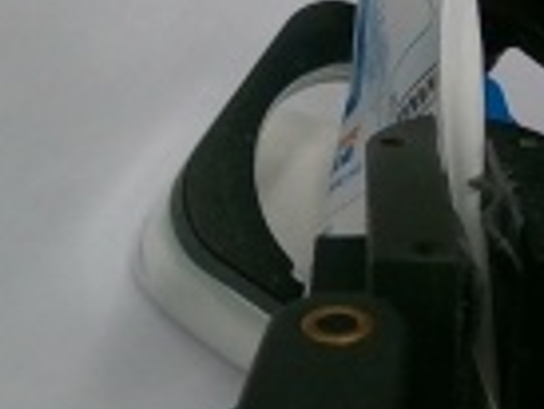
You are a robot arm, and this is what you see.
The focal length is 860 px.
Need depth of the black container at (244, 180) from the camera. No need to be exact.
Answer: Close to 19 centimeters.
What's the depth to the point at (383, 403)? No need to be exact.
Answer: 7 centimeters from the camera.
In this picture, how far from the camera is the point at (494, 21)? No need to be exact.
Answer: Approximately 20 centimeters.
i need the depth for the point at (164, 303)
No need to be exact.
Answer: It's roughly 25 centimeters from the lens.
